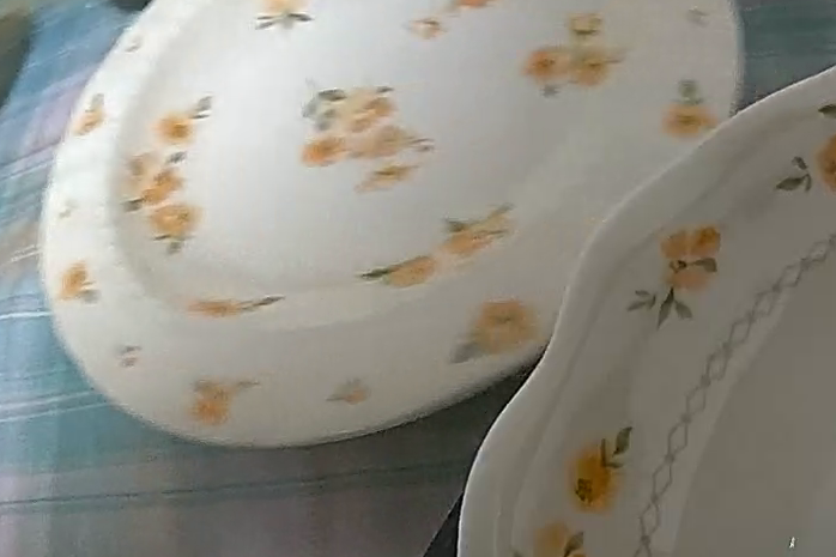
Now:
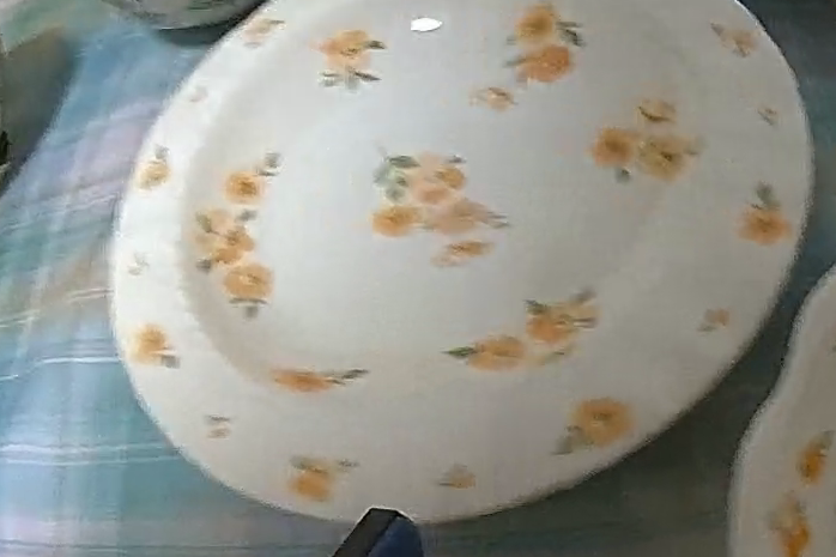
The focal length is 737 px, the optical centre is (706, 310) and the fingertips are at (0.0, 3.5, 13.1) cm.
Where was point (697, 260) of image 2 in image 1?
[616, 161]
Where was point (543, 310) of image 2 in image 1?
[461, 227]
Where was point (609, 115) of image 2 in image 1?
[539, 35]
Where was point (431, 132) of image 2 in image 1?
[362, 65]
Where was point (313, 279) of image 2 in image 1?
[237, 212]
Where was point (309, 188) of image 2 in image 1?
[239, 126]
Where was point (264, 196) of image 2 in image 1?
[195, 137]
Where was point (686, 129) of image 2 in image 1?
[614, 39]
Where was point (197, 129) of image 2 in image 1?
[132, 77]
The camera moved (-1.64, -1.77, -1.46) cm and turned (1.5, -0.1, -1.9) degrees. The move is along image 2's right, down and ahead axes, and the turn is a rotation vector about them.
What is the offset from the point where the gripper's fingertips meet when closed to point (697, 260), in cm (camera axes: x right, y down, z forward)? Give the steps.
Same point in image 1: (616, 161)
Lens distortion: small
Corrected for the turn = (616, 161) rotated by (-1.5, 0.1, 1.9) degrees = (622, 178)
Shift in y = 178 - 260 = -82 px
Pixels from centre = 178 - 310 = -132 px
Depth = (focal length * move down - pixels from centre * move ahead) / shift = (737 * (-1.77) - (-132) * (-1.46)) / (-82) = (-1304.49 - 192.72) / (-82) = -1497.21 / (-82) = 18.3 cm
Right of the camera = (x - centre x) * depth / focal length = (697 - 706) * 18.3 / 737 = -0.2 cm
Down from the camera = (y - centre y) * depth / focal length = (260 - 310) * 18.3 / 737 = -1.2 cm
From the fingertips = (right, down, depth) - fingertips = (-0.2, -1.2, 18.3) - (0.0, 3.5, 13.1) = (-0.2, -4.7, 5.2) cm
Between the fingers? no
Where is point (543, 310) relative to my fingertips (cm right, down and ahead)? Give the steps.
Same point in image 1: (461, 227)
Lens distortion: too large to triangulate
Depth by eye ~ 18.8 cm
Right of the camera = (x - centre x) * depth / focal length = (543 - 706) * 18.8 / 737 = -4.2 cm
Down from the camera = (y - centre y) * depth / focal length = (310 - 310) * 18.8 / 737 = 0.0 cm
From the fingertips = (right, down, depth) - fingertips = (-4.2, 0.0, 18.8) - (0.0, 3.5, 13.1) = (-4.2, -3.5, 5.7) cm
Between the fingers? no
